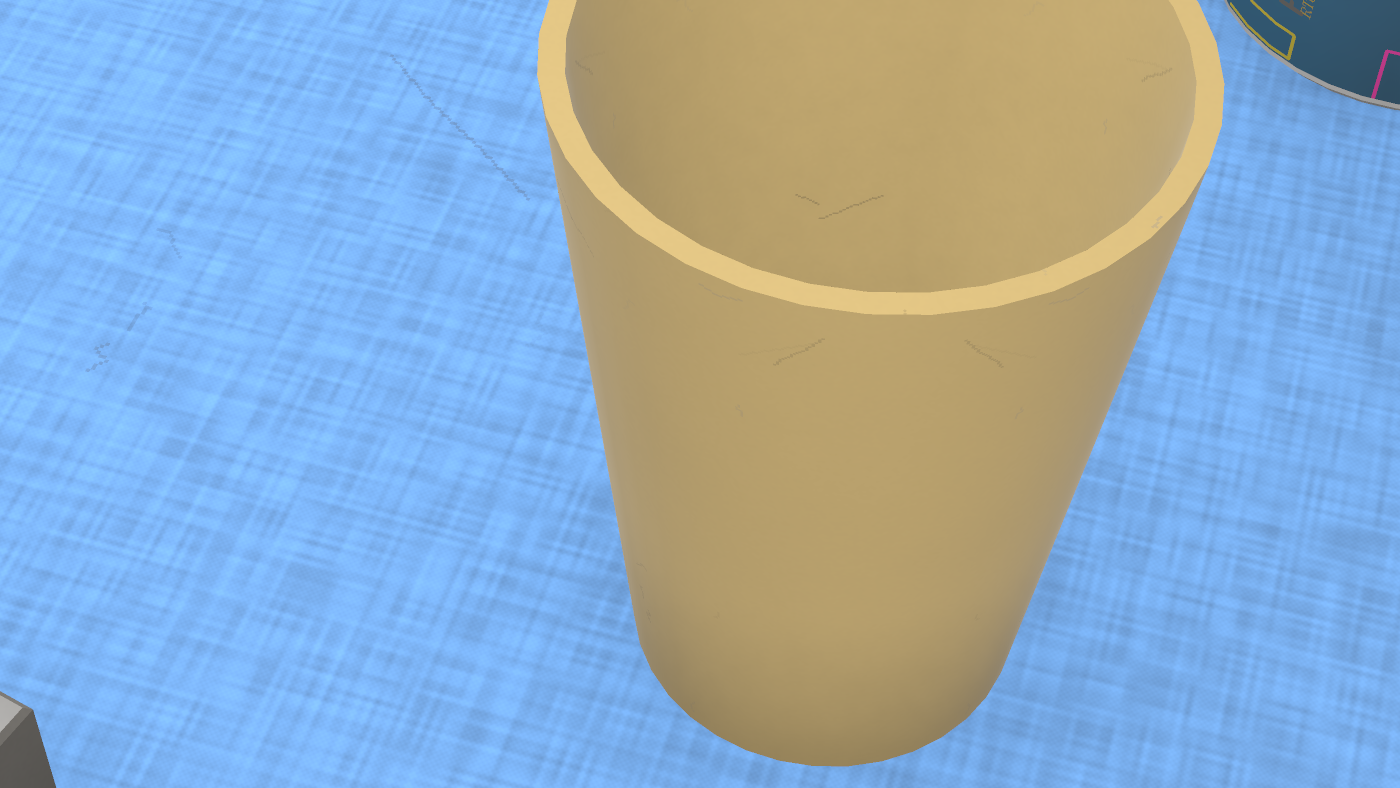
How far does the camera sit from the cup seen at 849,424? I need it in centimetres.
Answer: 28.6
Roughly how far is the cup seen at 849,424 from the surface at 1097,160 in the actual scene? I need it in centimetres.
Answer: 5.7
Ranking the surface at 163,288 and the surface at 826,640 by distance from the camera, which comes out farther?
Answer: surface at 163,288
What's the distance to the surface at 999,8 from the camera position? I need it in centimetres.
Answer: 32.4
Next, the distance between the surface at 826,640 and the surface at 1134,280. I need it in centimetres.
Answer: 6.7
The surface at 1386,18 to the surface at 999,8, how far? I need it in centimetres.
Answer: 11.9
Estimate the true distance between the surface at 163,288 and the surface at 1323,320. I need it in centimetres.
Answer: 17.5
What distance separates the surface at 1323,320 from the camera? I need it in centimetres.
Answer: 40.7
